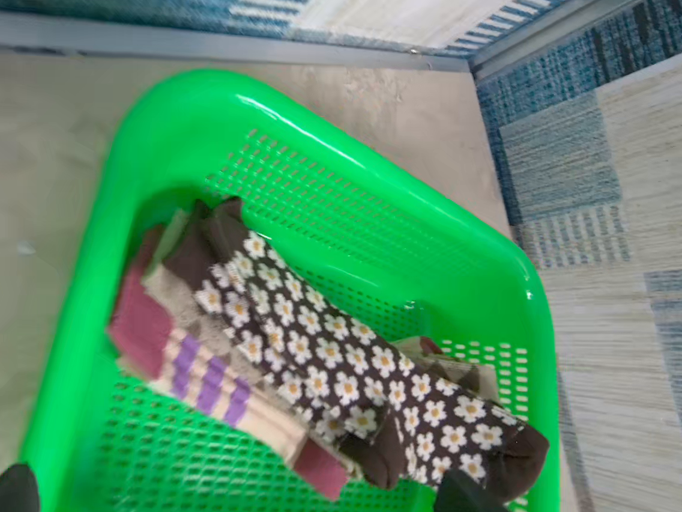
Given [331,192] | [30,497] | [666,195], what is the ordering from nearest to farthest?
[30,497]
[331,192]
[666,195]

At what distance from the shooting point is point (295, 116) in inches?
8.71

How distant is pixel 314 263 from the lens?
1.070ft

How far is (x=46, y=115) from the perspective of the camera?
0.208 meters

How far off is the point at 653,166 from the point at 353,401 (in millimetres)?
461

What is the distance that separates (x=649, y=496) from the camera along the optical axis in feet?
1.960

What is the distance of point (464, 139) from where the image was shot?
0.532 metres

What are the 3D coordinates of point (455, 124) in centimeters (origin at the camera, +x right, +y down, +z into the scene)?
(12.7, -14.5, 52.2)

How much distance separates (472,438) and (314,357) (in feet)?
0.487

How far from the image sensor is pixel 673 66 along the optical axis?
1.671 ft

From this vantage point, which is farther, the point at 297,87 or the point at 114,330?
the point at 297,87

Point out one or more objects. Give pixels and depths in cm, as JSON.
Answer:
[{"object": "flowered socks", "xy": [316, 348], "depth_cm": 25.6}, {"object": "green basket", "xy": [58, 398], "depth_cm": 14.3}]

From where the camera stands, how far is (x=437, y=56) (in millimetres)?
531

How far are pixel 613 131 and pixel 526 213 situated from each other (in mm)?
126

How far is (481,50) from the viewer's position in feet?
1.899

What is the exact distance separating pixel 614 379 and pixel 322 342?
19.42 inches

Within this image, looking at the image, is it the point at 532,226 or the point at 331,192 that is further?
the point at 532,226

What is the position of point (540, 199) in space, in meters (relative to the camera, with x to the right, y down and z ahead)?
(0.254, -0.070, 0.614)
